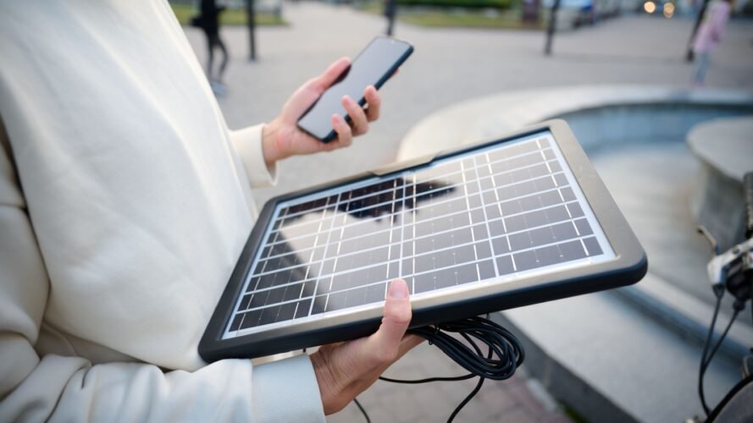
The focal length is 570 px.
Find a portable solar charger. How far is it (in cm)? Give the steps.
Location: (426, 242)
Edges: (223, 296), (612, 201)
Apparent size = √((612 - 223)² + (296 - 201)²) = 400 px
Real size ≈ 32.1 cm
Distance = focal length · real size / apparent size = 570 · 32.1 / 400 = 45.7 cm
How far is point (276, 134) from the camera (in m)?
0.675
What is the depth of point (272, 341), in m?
0.427
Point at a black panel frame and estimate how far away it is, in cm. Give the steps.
Location: (436, 305)
Edges: (206, 329), (626, 221)
Apparent size = √((626 - 206)² + (329 - 221)²) = 434 px
Real size ≈ 31.5 cm
Distance = focal length · real size / apparent size = 570 · 31.5 / 434 = 41.4 cm
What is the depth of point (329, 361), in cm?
46.4
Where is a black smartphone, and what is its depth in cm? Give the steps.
Location: (355, 85)
Edges: (306, 131), (401, 41)
Apparent size = √((401 - 306)² + (131 - 41)²) = 131 px
Real size ≈ 15.2 cm
Distance = focal length · real size / apparent size = 570 · 15.2 / 131 = 66.1 cm
